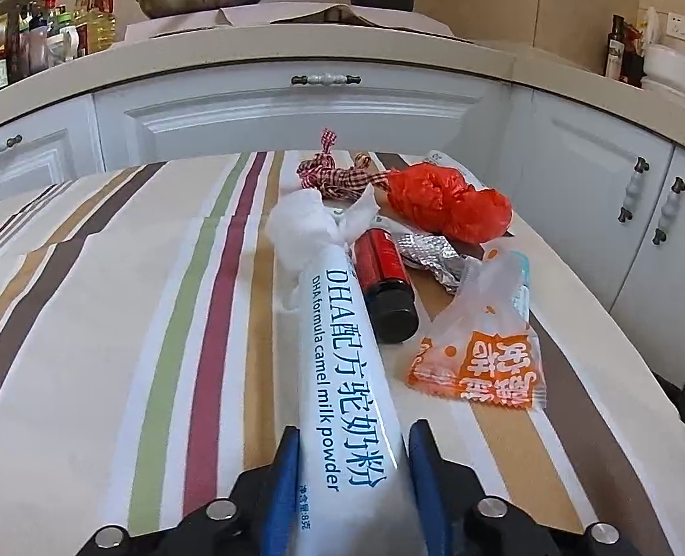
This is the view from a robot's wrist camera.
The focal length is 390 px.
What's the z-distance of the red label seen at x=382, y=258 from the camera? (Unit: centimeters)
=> Approximately 18.7 centimeters
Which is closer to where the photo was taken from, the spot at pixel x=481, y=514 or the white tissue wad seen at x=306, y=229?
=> The spot at pixel x=481, y=514
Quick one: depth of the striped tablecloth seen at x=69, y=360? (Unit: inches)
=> Approximately 5.9 inches
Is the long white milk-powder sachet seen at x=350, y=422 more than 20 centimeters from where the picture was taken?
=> No
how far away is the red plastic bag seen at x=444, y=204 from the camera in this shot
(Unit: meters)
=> Approximately 0.236 meters
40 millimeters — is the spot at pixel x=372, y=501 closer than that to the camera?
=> No
